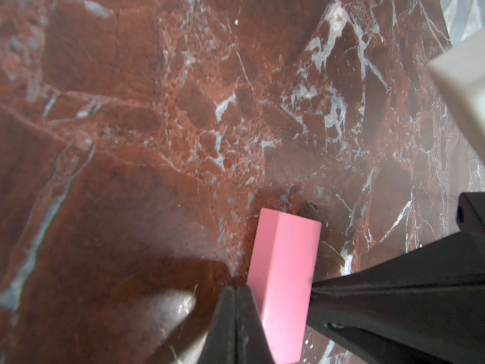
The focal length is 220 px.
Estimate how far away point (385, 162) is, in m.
0.172
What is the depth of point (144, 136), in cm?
8.2
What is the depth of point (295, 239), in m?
0.101
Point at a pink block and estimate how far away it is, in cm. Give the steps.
Position in the image: (287, 235)
Edge pixels: (247, 283), (310, 293)
Apparent span = √((310 - 247)² + (293 - 283)²) = 64 px
Actual span ≈ 3.1 cm
Depth = focal length · actual span / apparent span = 220 · 3.1 / 64 = 10.7 cm
